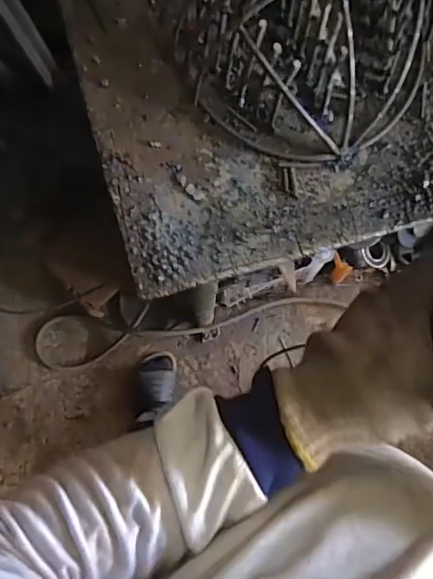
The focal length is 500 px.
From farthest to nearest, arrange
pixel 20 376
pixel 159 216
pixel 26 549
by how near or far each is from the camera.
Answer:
pixel 20 376 > pixel 159 216 > pixel 26 549

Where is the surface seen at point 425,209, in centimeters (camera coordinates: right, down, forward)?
(18.0, -6.8, 43.9)

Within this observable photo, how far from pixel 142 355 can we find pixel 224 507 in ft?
3.398

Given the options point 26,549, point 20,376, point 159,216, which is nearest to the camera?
point 26,549

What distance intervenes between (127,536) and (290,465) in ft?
0.327

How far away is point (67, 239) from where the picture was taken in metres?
1.425

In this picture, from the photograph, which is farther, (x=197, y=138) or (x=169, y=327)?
(x=169, y=327)

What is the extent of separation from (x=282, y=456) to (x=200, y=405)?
0.056m

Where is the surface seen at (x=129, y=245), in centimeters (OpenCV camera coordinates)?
(-7.3, -3.7, 42.5)

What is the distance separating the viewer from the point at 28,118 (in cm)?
127.8

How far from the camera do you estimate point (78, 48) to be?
1.498 feet

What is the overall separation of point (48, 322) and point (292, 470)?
1.129m

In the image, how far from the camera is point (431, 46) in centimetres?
46.5

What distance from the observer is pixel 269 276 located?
1.157 m

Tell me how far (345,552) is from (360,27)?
0.441 meters

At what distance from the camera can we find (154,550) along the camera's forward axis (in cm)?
28.3

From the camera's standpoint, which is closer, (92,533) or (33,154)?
(92,533)

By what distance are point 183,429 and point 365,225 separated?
0.247 meters

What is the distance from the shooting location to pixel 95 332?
1320 mm

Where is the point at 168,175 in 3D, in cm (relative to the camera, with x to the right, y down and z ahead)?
(-4.2, -9.9, 44.0)

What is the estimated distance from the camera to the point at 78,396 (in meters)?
1.273

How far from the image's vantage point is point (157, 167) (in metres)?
0.441

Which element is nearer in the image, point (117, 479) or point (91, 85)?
point (117, 479)
